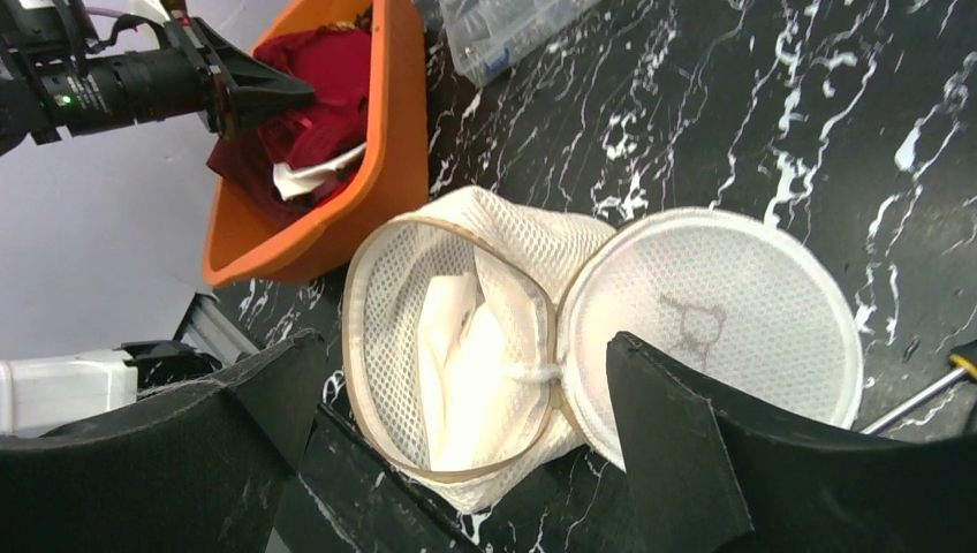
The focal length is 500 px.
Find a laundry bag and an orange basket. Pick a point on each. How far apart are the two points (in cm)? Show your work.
Laundry bag: at (497, 287), depth ≈ 28.1 cm
Orange basket: at (357, 207), depth ≈ 43.3 cm
Offset across the image ≈ 13.6 cm
Depth offset = 43.3 - 28.1 = 15.2 cm
Straight-line distance = √(offset across the image² + depth offset²) = √(13.6² + 15.2²) = 20.4 cm
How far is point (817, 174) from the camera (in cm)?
30.2
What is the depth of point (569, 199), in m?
0.408
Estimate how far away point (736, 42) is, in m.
0.364
